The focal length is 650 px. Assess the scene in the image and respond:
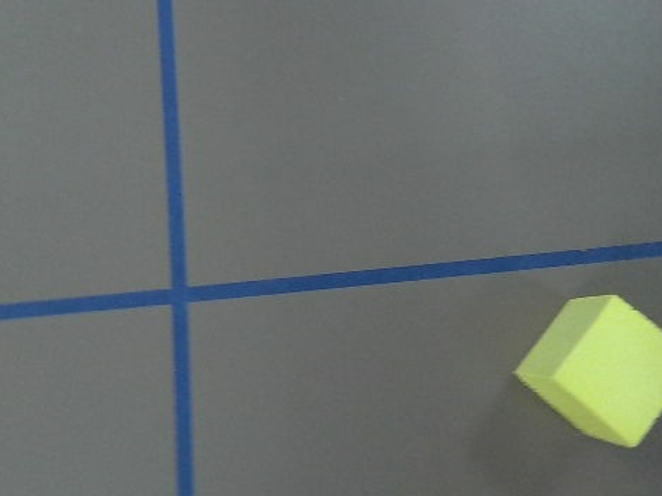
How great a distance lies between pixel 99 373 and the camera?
1.285 ft

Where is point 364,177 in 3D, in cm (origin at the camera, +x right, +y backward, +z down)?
(2.2, -42.9, -4.6)

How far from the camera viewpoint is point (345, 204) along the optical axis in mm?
425

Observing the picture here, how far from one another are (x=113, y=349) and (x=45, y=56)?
0.623ft

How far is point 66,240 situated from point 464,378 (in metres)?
0.264

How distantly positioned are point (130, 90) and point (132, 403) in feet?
0.641

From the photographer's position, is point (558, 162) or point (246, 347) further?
point (558, 162)

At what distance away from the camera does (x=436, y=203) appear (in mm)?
435

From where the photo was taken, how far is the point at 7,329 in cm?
38.6

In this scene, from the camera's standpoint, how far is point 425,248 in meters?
0.430

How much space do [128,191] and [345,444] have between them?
0.207m

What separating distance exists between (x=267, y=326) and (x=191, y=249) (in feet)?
0.222

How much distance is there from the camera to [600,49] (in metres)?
0.466

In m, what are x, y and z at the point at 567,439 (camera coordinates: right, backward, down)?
(0.152, -0.430, 0.123)

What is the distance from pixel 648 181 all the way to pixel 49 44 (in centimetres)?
41.4

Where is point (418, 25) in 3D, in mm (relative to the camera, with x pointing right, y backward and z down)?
(60, -447, -154)

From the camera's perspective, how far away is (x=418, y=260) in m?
0.428

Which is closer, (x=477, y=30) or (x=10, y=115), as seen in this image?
(x=10, y=115)

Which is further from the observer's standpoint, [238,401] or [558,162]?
[558,162]

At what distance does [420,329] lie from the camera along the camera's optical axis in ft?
1.391

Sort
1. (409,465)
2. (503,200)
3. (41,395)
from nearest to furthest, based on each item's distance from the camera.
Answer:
(41,395)
(409,465)
(503,200)

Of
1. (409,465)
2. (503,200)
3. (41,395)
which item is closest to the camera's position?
(41,395)

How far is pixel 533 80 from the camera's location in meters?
0.455
